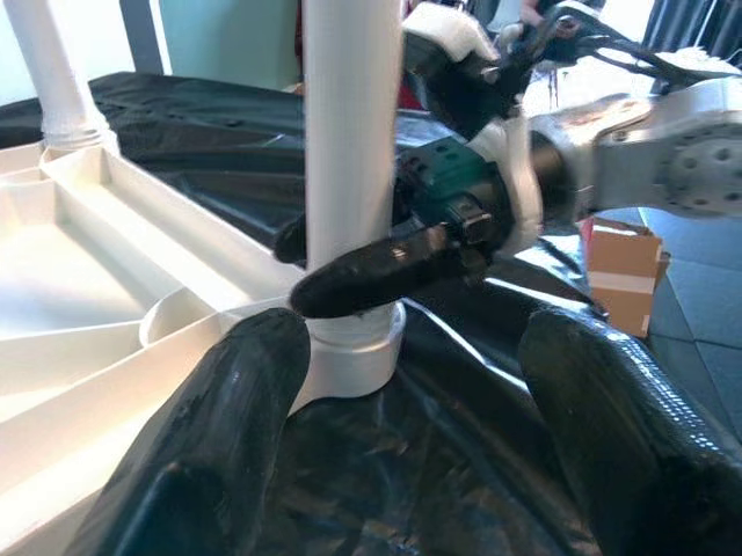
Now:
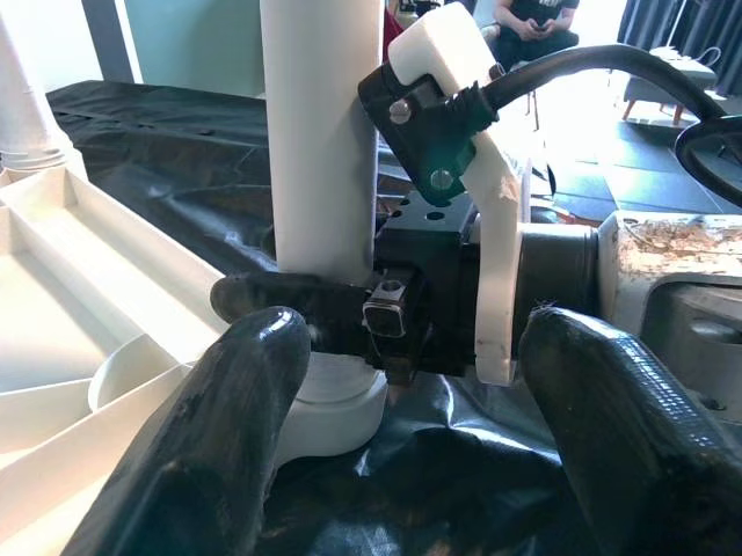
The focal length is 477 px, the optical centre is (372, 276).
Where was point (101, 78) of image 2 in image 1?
[133, 69]
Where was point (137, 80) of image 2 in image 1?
[167, 72]
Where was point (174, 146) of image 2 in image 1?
[203, 132]
